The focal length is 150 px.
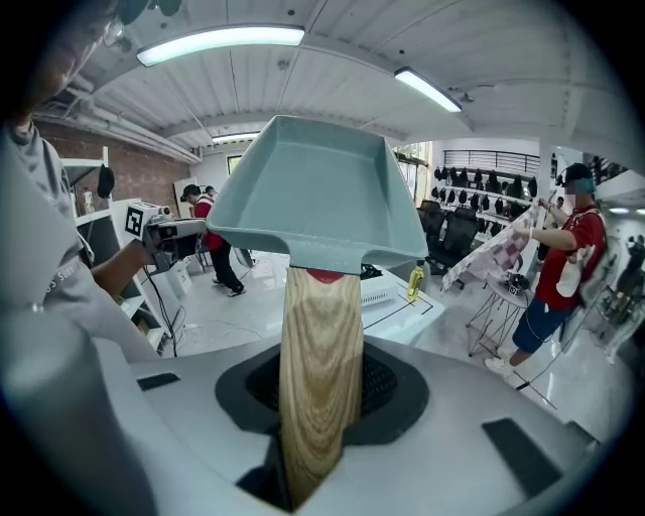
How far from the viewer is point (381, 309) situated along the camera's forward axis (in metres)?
0.61

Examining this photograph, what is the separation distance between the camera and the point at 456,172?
2101 mm

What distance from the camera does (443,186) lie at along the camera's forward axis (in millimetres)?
2419

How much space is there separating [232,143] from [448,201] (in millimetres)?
5595

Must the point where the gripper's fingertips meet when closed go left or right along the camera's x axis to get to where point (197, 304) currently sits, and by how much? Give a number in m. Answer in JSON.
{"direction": "left", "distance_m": 1.755}

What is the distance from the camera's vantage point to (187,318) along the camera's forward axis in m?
1.47

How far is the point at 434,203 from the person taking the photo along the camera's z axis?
1870 millimetres

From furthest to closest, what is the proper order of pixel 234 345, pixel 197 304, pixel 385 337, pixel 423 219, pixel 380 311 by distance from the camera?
pixel 423 219 > pixel 197 304 > pixel 234 345 > pixel 380 311 > pixel 385 337

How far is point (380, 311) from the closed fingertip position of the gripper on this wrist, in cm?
58.3

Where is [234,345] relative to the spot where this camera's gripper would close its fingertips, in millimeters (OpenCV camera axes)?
(-866, 808, 1142)

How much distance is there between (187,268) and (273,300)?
2.17 m

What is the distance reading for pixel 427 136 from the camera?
2710 mm

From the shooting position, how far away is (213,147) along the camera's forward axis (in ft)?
10.48

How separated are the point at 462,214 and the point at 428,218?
53.3cm

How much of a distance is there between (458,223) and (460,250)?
41.4cm

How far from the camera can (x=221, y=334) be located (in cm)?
135.0

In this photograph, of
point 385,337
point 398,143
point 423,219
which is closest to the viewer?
point 385,337

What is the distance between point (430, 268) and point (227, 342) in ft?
10.01

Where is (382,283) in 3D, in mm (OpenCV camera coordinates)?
(262, 118, 648)

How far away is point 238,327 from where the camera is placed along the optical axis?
145.7cm

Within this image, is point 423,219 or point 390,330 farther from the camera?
point 423,219

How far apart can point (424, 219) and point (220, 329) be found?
3.11 m

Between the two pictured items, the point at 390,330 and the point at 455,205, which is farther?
the point at 455,205

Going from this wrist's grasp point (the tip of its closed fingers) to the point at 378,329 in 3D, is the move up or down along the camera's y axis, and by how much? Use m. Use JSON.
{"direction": "down", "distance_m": 0.219}

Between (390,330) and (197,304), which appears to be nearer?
(390,330)

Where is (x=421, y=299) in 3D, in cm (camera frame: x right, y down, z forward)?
(47.2, 20.5, 64.7)

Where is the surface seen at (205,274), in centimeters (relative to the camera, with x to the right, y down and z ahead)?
(-221.3, 32.4, 242.9)
